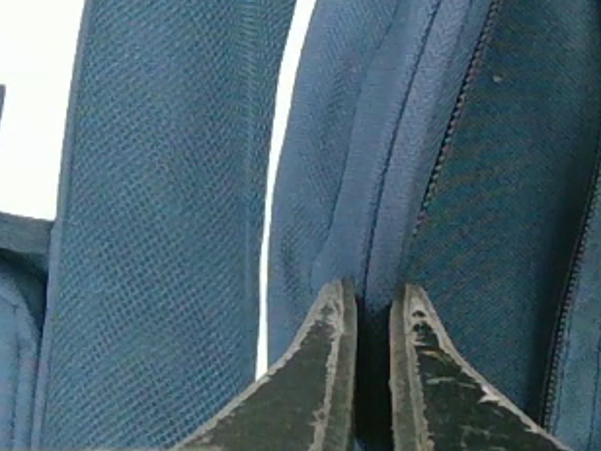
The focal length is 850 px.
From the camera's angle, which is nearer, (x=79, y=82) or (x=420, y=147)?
(x=420, y=147)

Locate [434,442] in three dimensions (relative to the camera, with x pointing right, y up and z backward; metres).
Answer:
(0.013, -0.021, -0.080)

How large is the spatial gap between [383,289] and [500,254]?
70mm

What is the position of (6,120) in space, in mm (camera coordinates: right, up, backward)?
(-89, 32, -267)

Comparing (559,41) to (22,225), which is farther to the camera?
(22,225)

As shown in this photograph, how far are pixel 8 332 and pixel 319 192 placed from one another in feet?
0.459

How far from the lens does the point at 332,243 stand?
153 millimetres

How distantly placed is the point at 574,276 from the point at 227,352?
10.0cm

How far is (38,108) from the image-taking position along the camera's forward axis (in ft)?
0.868

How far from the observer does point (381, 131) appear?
143 mm

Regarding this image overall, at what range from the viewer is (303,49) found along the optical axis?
0.173 m

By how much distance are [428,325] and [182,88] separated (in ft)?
0.476

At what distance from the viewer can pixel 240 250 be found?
242 millimetres

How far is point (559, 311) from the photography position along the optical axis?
0.652 feet

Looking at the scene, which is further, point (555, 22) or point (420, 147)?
point (555, 22)

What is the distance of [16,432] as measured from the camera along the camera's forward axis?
26.1cm

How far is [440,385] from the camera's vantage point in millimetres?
96
